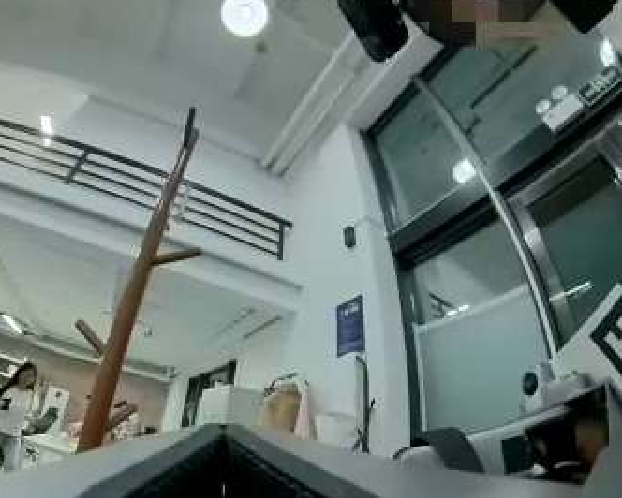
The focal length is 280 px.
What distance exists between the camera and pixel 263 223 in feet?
12.111

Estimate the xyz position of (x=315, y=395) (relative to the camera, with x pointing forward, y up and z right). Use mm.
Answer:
(1684, -923, 68)

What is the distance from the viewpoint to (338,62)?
11.628ft

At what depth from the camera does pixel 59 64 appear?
2.811 metres

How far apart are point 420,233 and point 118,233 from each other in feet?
8.886

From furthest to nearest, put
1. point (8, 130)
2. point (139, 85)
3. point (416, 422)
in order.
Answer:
point (139, 85), point (8, 130), point (416, 422)

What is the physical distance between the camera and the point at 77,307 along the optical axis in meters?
3.555

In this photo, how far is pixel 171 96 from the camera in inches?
147.54

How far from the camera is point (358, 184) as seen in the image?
3.063m

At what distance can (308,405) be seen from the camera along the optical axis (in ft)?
5.347

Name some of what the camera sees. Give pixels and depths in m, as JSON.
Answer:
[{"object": "coat rack", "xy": [126, 317], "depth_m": 0.352}]

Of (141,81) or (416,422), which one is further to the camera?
(141,81)

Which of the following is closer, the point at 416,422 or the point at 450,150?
the point at 416,422

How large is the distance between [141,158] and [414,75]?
11.480ft

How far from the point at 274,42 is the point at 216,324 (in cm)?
429.8

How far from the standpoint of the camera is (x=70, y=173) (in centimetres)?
236.4

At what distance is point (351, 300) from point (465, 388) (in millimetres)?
1105

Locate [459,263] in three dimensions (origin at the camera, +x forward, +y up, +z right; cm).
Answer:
(228.6, -8.9, 119.1)
